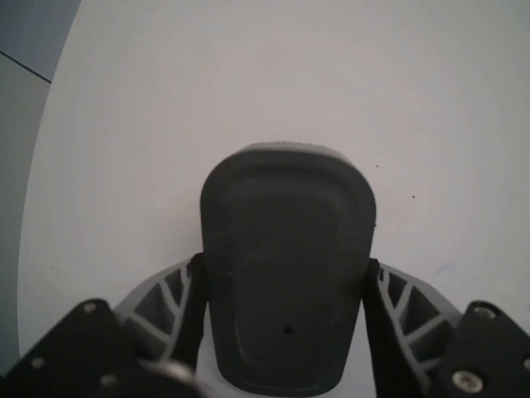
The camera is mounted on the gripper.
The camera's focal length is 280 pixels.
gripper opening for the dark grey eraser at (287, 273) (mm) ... 58
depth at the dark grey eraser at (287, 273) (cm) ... 9.8
